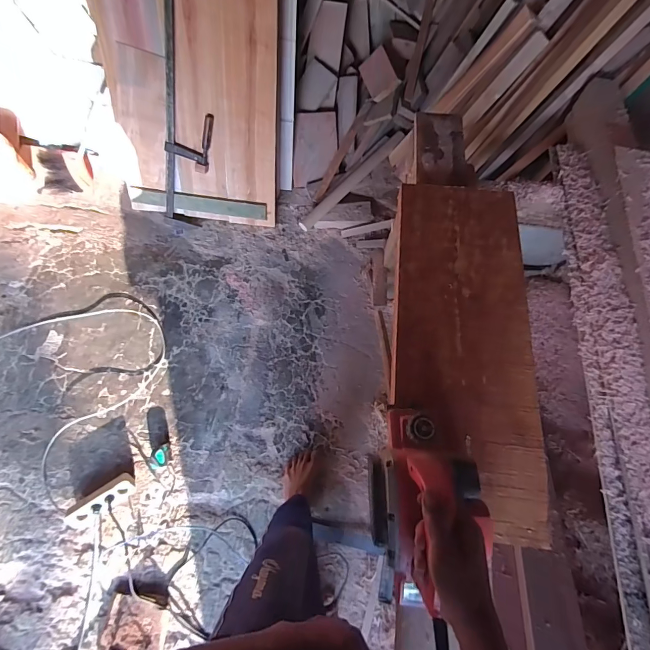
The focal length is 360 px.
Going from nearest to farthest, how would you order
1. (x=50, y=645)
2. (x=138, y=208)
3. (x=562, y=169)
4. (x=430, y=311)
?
(x=430, y=311) → (x=562, y=169) → (x=50, y=645) → (x=138, y=208)

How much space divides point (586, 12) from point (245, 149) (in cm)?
109.6

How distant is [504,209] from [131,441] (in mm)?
1311

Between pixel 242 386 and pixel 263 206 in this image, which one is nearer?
pixel 242 386

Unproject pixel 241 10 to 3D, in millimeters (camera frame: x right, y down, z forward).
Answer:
(-269, -1010, 1169)

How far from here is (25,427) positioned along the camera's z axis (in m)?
1.25

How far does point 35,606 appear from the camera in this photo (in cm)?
109.3

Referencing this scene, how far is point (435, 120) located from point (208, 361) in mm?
1063

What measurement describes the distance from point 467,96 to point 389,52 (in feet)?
1.65

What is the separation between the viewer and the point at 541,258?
1.36m

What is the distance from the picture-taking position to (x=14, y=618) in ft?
3.56

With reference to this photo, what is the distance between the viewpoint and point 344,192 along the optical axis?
5.115ft

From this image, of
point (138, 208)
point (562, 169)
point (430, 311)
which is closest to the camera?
point (430, 311)

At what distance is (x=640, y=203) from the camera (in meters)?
0.74

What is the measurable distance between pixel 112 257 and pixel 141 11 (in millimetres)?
859

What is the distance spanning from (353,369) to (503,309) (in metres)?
0.76

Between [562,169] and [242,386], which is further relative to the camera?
[242,386]

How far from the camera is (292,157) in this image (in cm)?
156.1

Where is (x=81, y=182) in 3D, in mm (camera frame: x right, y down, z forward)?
(-1091, -639, 1628)

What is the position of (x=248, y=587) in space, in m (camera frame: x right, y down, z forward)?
(-0.128, 0.436, 0.604)

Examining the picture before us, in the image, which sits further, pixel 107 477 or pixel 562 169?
pixel 107 477

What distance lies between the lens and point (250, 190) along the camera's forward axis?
1.46 meters

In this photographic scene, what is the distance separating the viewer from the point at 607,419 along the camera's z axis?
72.2 centimetres
